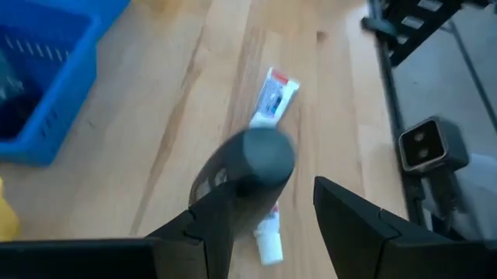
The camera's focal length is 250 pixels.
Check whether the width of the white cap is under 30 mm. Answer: yes
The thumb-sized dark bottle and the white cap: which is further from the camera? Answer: the white cap
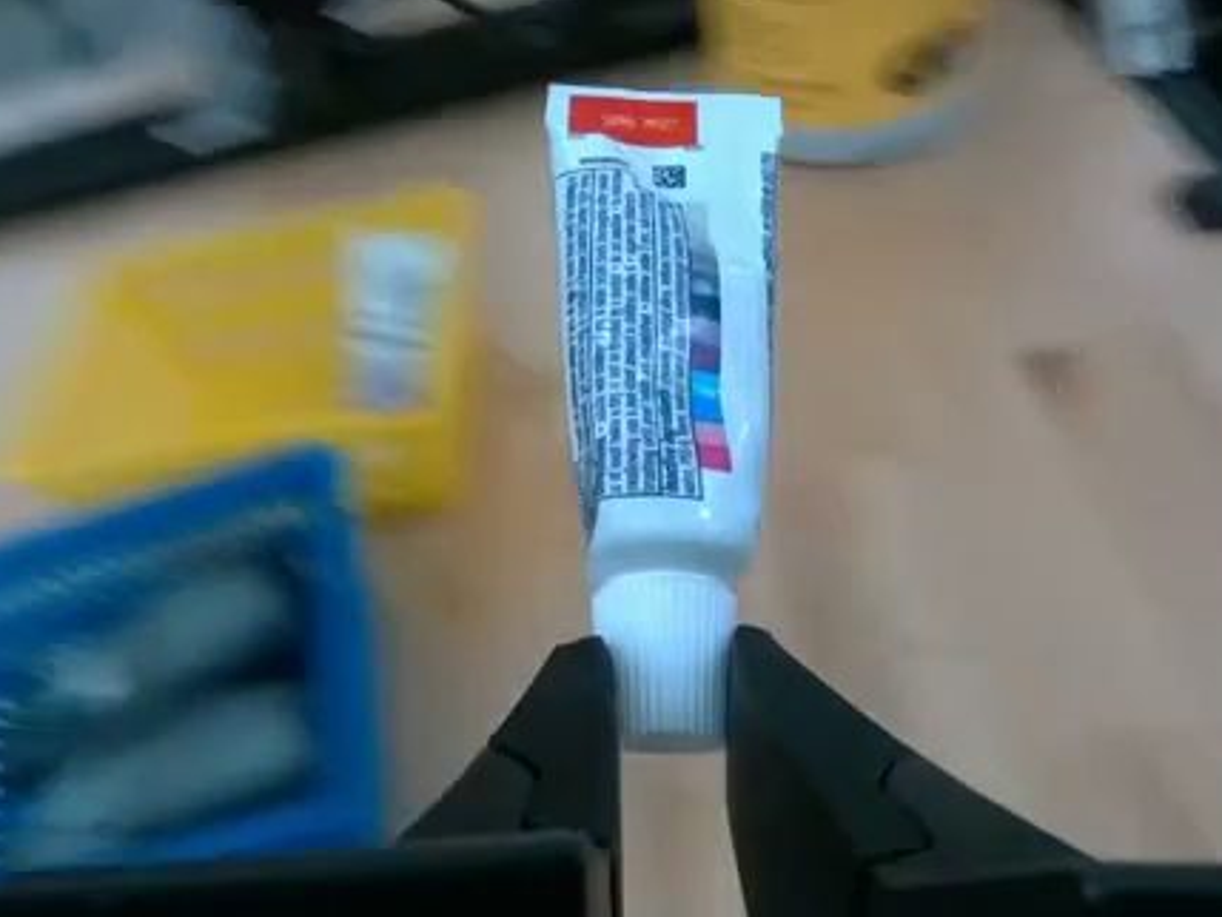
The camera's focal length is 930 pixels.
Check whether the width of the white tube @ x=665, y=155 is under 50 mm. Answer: yes
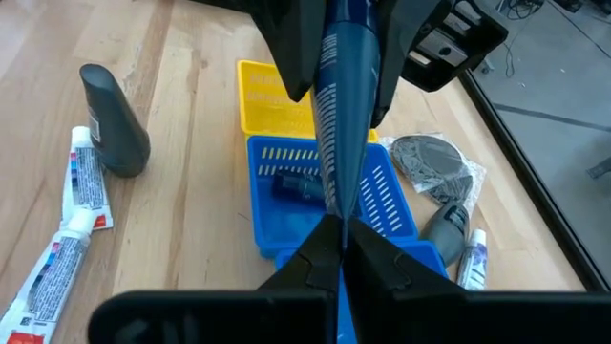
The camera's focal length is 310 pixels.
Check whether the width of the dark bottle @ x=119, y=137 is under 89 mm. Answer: yes
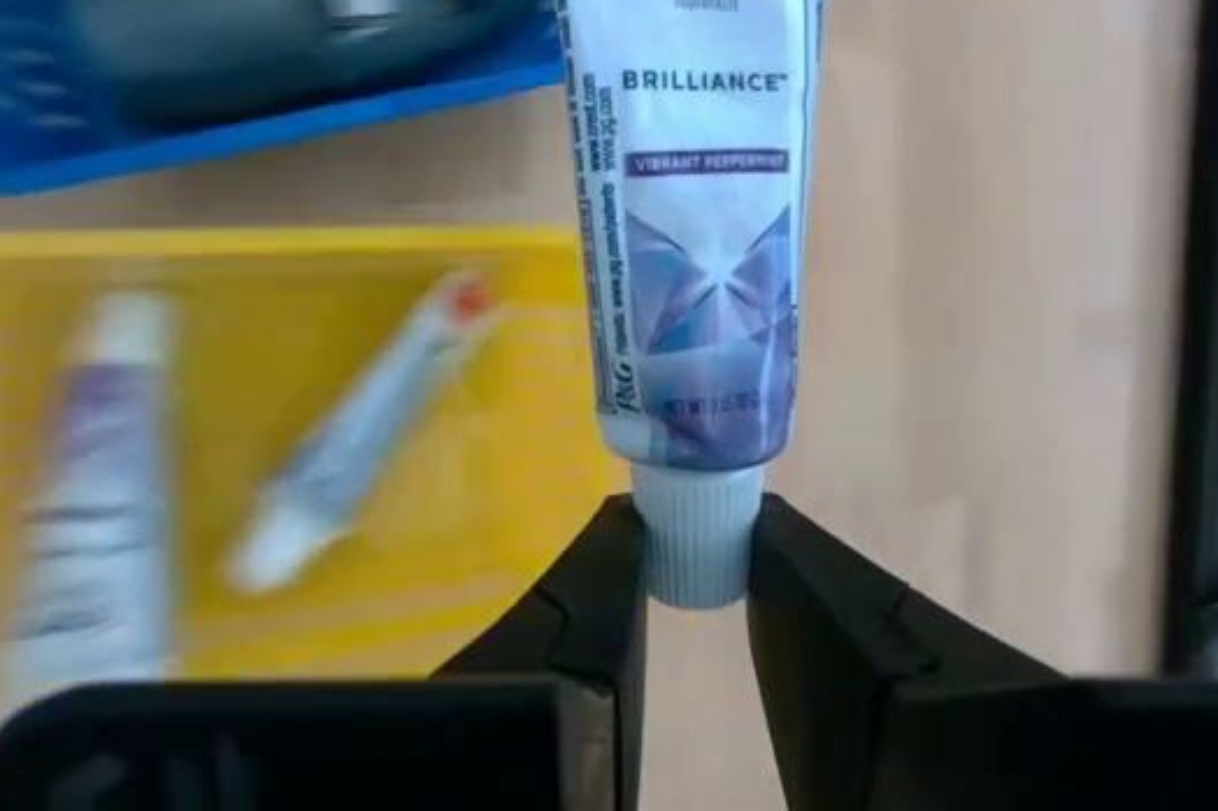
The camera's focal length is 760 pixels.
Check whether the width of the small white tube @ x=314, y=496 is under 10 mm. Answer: no
